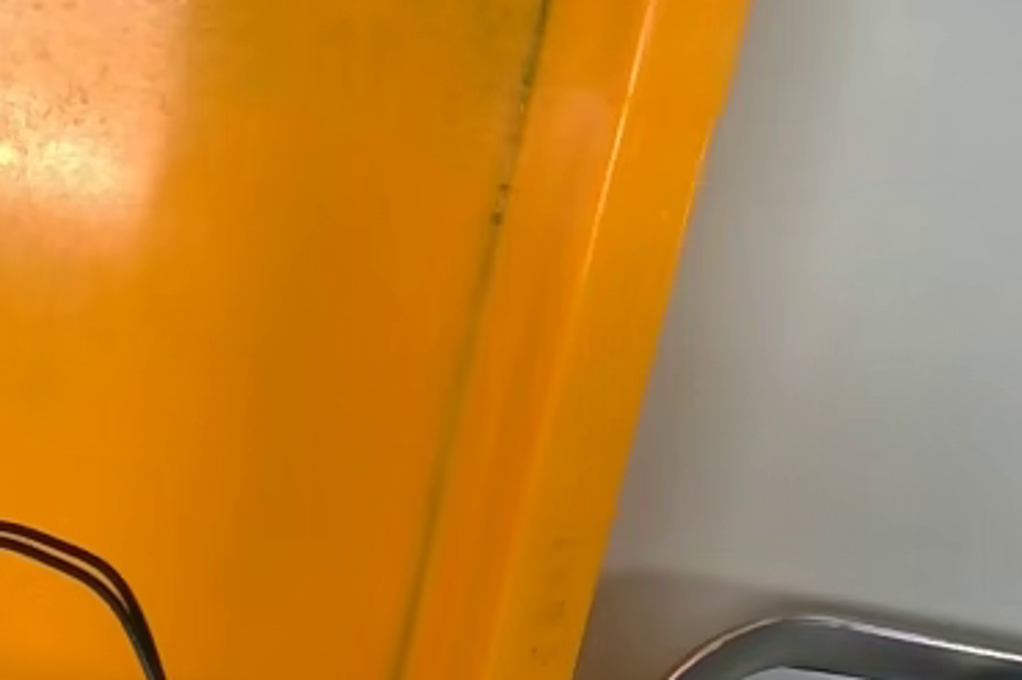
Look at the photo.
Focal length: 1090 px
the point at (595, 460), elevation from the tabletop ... 6.8 cm
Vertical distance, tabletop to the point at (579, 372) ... 6.8 cm
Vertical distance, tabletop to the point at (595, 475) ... 6.8 cm
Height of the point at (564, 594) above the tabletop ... 6.7 cm
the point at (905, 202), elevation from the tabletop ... 0.0 cm
